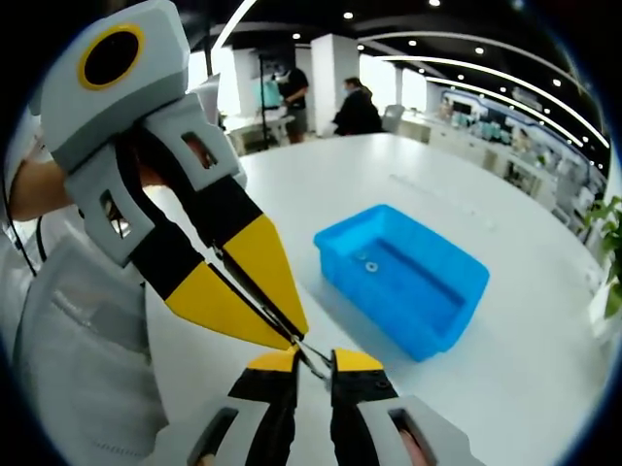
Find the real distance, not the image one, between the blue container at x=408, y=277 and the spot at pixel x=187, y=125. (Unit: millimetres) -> 258mm
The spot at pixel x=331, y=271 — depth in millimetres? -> 224mm
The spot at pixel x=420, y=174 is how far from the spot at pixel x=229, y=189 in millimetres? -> 582mm
